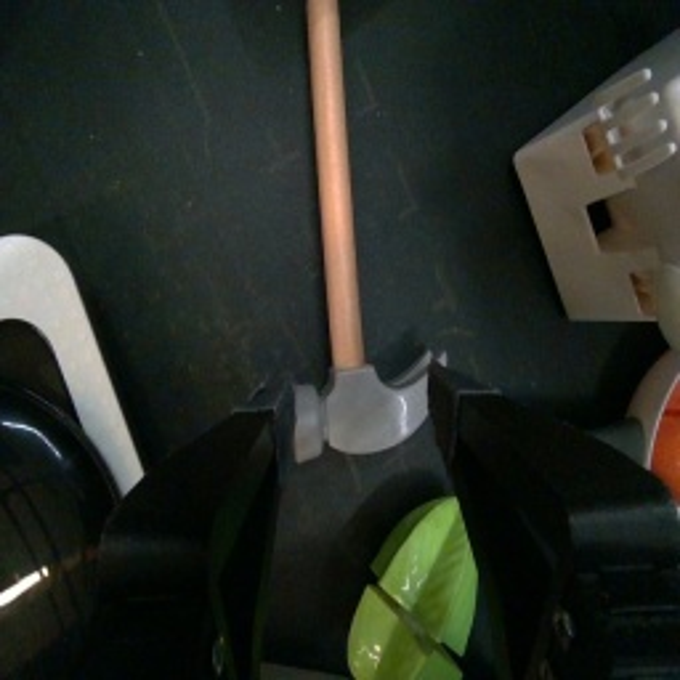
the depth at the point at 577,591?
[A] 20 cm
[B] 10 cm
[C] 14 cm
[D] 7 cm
[D] 7 cm
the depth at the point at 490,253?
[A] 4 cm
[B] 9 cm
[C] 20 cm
[C] 20 cm
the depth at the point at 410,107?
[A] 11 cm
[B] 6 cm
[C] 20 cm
[C] 20 cm
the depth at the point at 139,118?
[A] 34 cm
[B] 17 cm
[B] 17 cm
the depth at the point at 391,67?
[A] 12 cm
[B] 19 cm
[B] 19 cm
